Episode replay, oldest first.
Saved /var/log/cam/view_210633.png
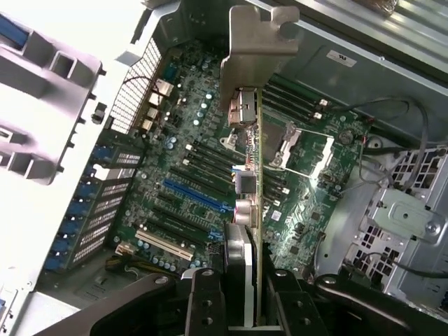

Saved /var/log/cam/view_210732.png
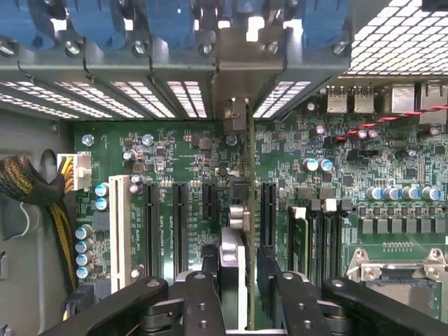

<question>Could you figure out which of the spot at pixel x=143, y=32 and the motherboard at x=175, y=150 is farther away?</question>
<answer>Of the spot at pixel x=143, y=32 and the motherboard at x=175, y=150, the one sitting further away is the motherboard at x=175, y=150.</answer>
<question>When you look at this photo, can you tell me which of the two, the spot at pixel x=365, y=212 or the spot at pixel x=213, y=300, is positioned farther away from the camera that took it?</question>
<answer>From the camera's viewpoint, the farther of the spot at pixel x=365, y=212 and the spot at pixel x=213, y=300 is the spot at pixel x=365, y=212.</answer>
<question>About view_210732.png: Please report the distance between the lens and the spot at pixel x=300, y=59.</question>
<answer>The picture puts the spot at pixel x=300, y=59 at a depth of 8.5 cm.</answer>
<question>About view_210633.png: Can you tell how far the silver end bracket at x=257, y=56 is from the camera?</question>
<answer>Measured from the camera, the silver end bracket at x=257, y=56 is 9.8 cm away.</answer>
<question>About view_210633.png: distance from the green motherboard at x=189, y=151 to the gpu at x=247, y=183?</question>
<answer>The distance separating the green motherboard at x=189, y=151 and the gpu at x=247, y=183 is roughly 26.5 cm.</answer>
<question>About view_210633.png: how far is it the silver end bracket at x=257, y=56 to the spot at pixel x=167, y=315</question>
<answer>The estimated distance from the spot at pixel x=167, y=315 to the silver end bracket at x=257, y=56 is 9.6 cm.</answer>
